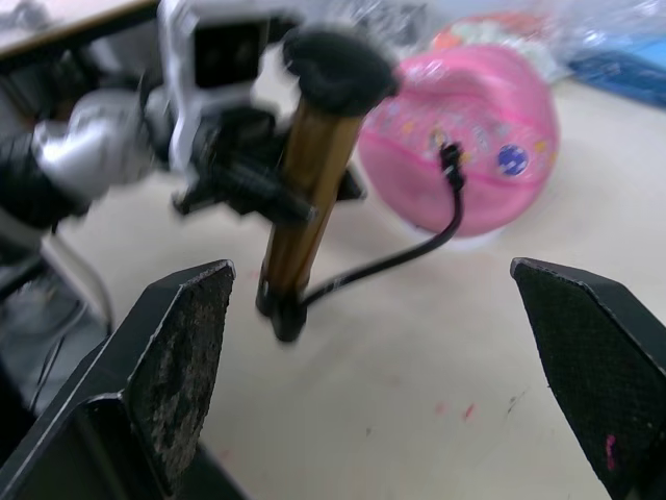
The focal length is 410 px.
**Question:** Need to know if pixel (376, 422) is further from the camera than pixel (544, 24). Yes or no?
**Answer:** no

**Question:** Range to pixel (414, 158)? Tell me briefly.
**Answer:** Close to 34.2 cm.

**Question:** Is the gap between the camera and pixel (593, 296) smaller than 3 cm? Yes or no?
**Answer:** no

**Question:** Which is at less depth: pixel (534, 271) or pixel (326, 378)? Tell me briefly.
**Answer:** It's pixel (534, 271).

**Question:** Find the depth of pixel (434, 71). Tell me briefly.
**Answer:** I'd estimate 31.9 cm.

